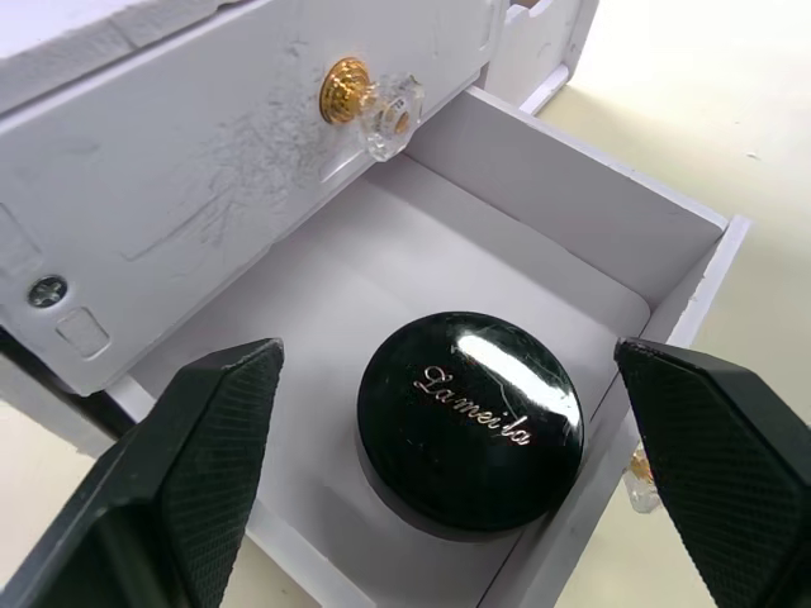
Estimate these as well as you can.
**gripper aperture needed for the round black compact at (x=472, y=417)? Tell me briefly.**
Probably around 1.6 inches.

**How distant is the little gold-and-crystal knob at (x=384, y=108) from the round black compact at (x=472, y=417)? Answer in a sentence.**
I'd say 2.5 inches.

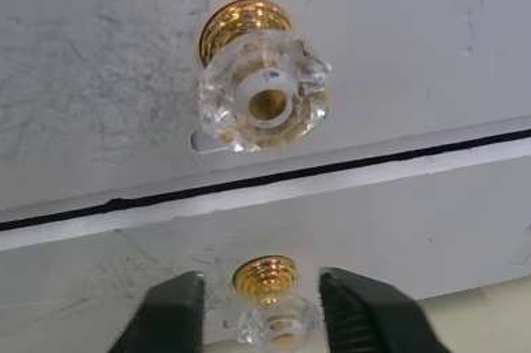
**gripper aperture needed for the little gold-and-crystal knob at (x=262, y=81)? Tell me briefly.**
Probably around 0.7 inches.

